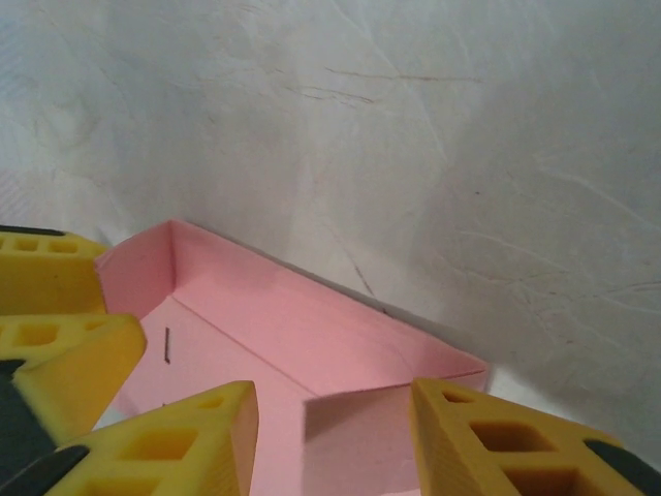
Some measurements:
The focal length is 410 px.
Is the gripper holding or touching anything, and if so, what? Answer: Possibly the pink box's edge; contact isn't clear
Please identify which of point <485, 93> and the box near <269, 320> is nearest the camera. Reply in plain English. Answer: That would be point <485, 93>.
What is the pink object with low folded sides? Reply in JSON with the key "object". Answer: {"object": "open box"}
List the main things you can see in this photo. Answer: yellow gripper fingers, pink box, pale marked surface
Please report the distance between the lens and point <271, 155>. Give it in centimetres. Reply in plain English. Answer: Estimated at 14.2 centimeters.
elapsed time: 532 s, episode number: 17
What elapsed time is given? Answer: 532 s
